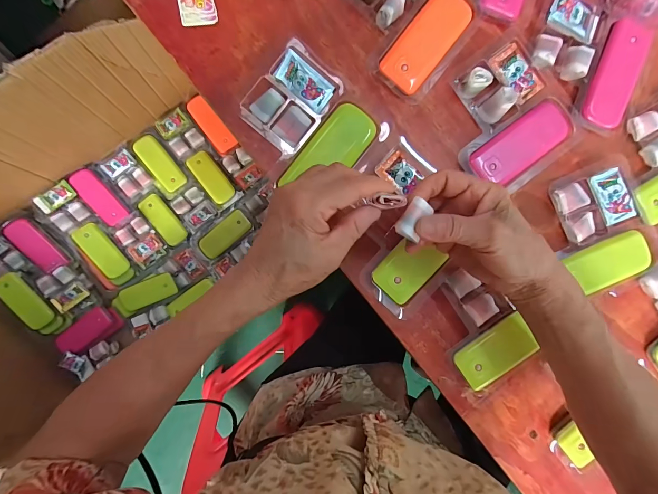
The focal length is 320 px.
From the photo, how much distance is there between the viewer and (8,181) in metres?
0.580

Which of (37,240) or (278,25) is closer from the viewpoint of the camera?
(278,25)

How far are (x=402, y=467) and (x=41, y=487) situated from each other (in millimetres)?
225

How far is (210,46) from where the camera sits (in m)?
0.300

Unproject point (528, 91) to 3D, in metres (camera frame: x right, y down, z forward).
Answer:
(0.198, -0.154, 0.320)

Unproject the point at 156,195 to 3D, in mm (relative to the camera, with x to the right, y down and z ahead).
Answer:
(-330, -100, 617)

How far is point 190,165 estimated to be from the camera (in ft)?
1.969

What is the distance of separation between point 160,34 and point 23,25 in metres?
1.172

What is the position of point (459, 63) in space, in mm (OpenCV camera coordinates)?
(131, -185, 324)

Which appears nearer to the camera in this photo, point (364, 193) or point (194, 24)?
point (364, 193)

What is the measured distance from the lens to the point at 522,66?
1.039 ft

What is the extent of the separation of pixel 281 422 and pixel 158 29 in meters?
0.418

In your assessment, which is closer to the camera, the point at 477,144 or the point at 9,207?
the point at 477,144

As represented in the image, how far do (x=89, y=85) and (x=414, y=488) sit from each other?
2.082 ft

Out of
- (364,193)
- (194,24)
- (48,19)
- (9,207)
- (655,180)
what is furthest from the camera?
(48,19)

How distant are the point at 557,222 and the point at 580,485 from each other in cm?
27.3

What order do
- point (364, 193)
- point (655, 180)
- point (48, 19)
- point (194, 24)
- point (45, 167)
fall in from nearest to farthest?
point (364, 193) < point (194, 24) < point (655, 180) < point (45, 167) < point (48, 19)

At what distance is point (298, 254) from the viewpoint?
210mm

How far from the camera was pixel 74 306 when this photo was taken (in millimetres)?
581

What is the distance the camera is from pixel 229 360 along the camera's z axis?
0.956 meters

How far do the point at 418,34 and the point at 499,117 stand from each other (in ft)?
0.369

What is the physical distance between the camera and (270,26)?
1.019 feet

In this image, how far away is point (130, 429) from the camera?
0.224 metres
